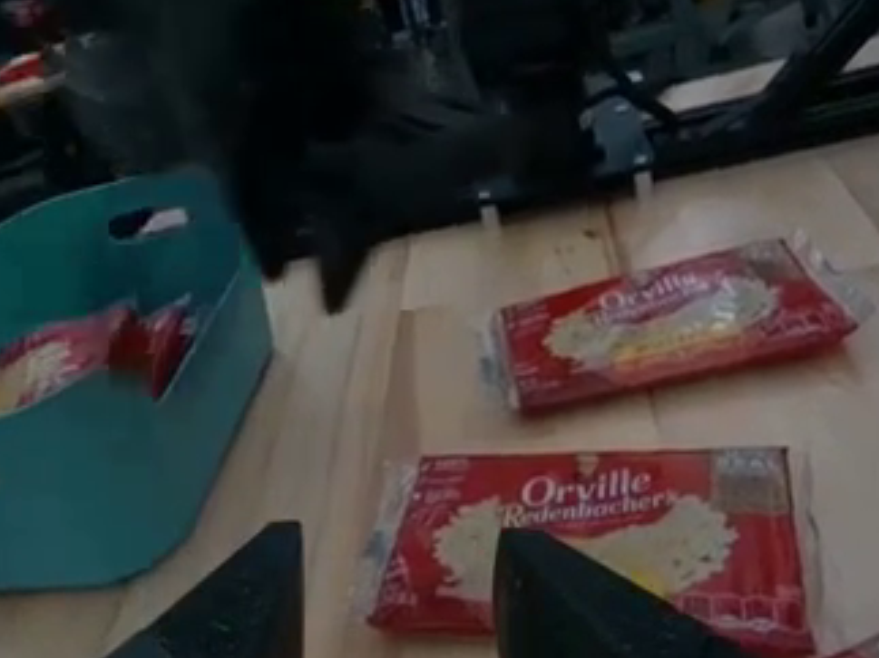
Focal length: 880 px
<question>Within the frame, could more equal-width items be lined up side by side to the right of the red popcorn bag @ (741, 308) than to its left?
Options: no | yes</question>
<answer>no</answer>
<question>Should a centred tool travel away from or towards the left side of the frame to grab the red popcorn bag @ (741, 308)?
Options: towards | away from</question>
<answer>away from</answer>
